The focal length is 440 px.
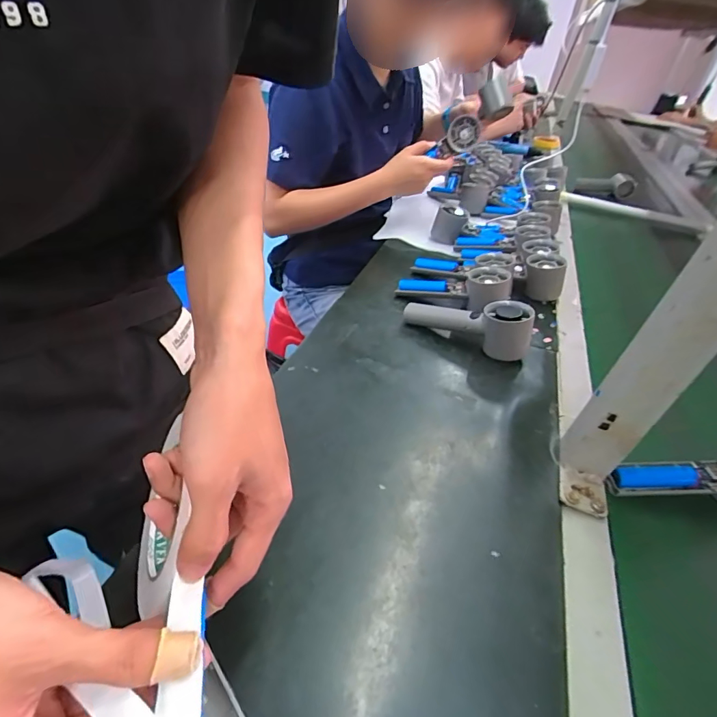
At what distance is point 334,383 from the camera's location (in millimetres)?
479

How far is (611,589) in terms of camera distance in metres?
0.32

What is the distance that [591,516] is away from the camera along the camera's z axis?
1.209 ft

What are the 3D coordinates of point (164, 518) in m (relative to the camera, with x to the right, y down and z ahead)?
(-0.107, 0.088, 0.242)

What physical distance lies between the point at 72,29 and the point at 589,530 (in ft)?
1.46

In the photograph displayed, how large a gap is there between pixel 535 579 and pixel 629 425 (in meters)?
0.14

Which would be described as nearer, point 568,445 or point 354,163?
point 568,445

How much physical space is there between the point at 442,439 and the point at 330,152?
0.59 meters

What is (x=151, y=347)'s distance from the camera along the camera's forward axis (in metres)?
0.35

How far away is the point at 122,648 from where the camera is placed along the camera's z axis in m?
0.18

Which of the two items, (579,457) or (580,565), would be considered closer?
(580,565)

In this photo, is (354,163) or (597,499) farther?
(354,163)

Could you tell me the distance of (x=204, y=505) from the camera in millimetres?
203

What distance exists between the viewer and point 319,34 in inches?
11.30

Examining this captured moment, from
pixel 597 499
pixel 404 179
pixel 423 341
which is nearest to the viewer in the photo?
pixel 597 499

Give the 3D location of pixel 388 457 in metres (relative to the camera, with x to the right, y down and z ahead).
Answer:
(0.028, 0.091, 0.404)

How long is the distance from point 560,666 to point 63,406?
36.5cm

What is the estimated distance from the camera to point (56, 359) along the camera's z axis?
285mm

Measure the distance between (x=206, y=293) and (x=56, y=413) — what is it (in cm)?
13.9

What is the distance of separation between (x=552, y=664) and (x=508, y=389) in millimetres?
280

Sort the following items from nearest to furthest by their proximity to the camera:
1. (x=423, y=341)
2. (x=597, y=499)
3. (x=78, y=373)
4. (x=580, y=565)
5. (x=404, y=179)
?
(x=78, y=373) → (x=580, y=565) → (x=597, y=499) → (x=423, y=341) → (x=404, y=179)

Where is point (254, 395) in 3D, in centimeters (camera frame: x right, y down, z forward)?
(-5.3, 1.9, 22.4)

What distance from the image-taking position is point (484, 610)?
314mm
